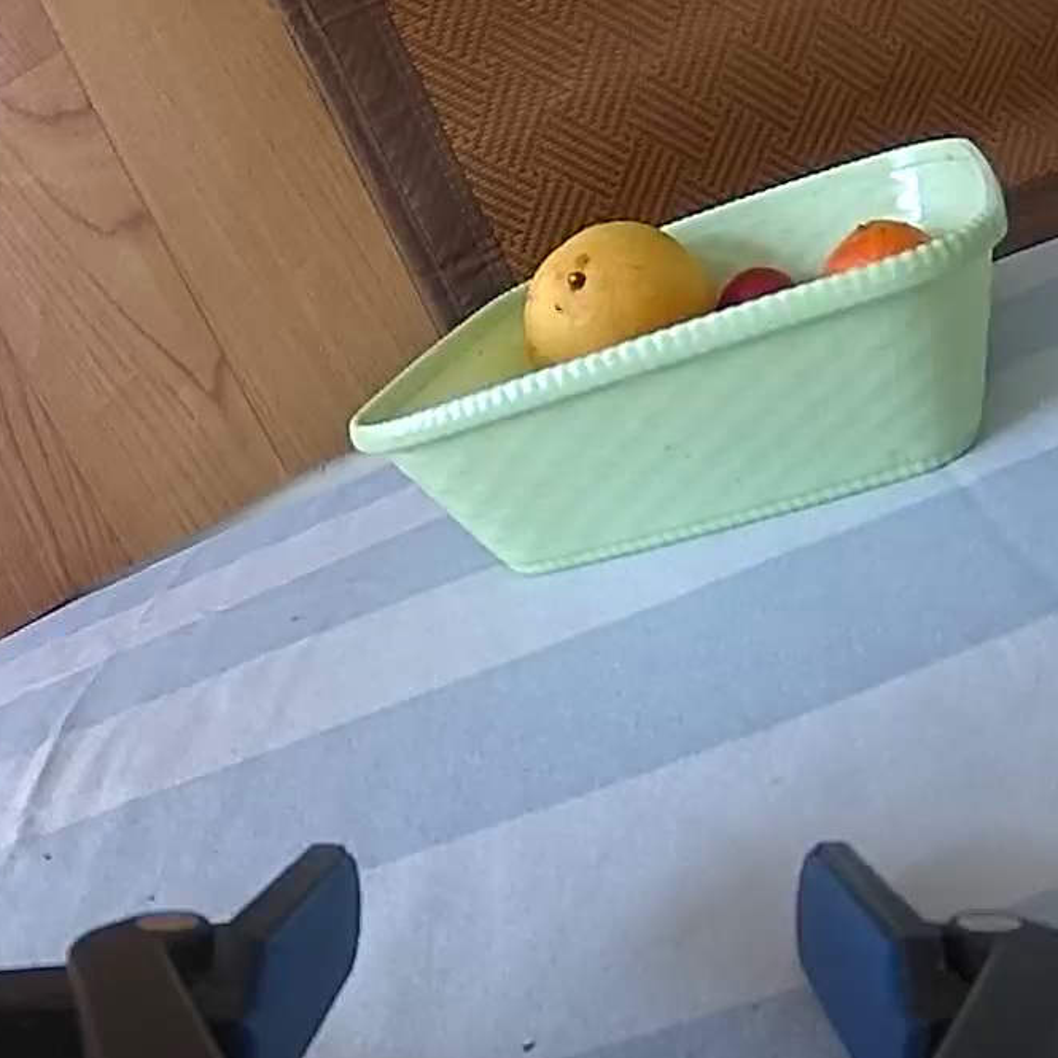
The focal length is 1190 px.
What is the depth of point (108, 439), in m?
0.514
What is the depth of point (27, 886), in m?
0.275
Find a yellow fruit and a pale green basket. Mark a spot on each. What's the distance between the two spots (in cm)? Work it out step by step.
Yellow fruit: at (613, 282), depth: about 36.2 cm
Pale green basket: at (824, 388), depth: about 25.9 cm
Difference in the image plane: about 6.7 cm
Depth difference = 36.2 - 25.9 = 10.3 cm
Distance = sqrt(difference in the image plane^2 + depth difference^2) = sqrt(6.7^2 + 10.3^2) = 12.3 cm
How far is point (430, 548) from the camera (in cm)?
36.9
